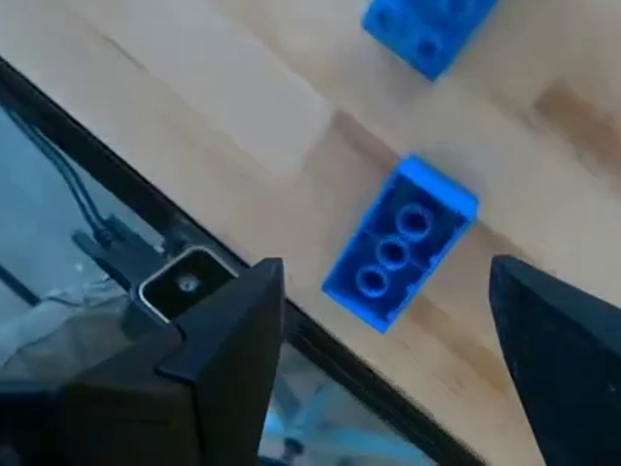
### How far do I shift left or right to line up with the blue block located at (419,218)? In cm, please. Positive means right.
1.7

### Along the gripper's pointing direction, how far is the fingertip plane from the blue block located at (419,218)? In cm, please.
7.4

